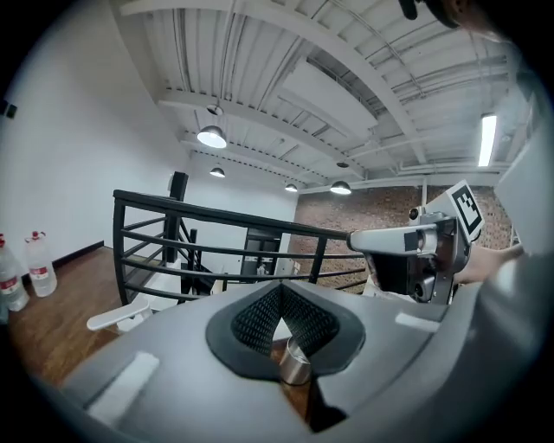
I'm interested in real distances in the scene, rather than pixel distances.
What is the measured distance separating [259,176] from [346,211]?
162.85 inches

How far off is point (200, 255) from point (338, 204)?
17.838ft

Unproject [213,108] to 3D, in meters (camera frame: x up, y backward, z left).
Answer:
(1.705, -1.559, 1.001)

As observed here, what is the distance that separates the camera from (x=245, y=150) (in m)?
4.016

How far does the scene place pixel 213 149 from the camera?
13.960 ft

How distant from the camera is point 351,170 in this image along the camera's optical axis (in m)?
3.504

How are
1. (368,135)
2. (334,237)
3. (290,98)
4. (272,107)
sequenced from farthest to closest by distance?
1. (272,107)
2. (368,135)
3. (290,98)
4. (334,237)

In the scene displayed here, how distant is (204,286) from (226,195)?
387.4 cm

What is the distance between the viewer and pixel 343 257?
117.3 centimetres

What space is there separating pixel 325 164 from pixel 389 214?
2.566 m

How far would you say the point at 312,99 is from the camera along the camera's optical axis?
1.402 meters

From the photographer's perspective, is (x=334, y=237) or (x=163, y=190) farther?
(x=163, y=190)

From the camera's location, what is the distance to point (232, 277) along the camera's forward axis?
772 millimetres

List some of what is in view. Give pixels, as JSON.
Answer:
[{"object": "can", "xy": [296, 364]}, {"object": "handle", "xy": [117, 316]}]

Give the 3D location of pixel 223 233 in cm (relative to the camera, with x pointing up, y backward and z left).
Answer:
(-70.3, -571.2, 247.0)

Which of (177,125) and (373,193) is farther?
(373,193)

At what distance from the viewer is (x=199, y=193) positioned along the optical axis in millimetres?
5096

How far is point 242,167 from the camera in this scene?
224.07 inches
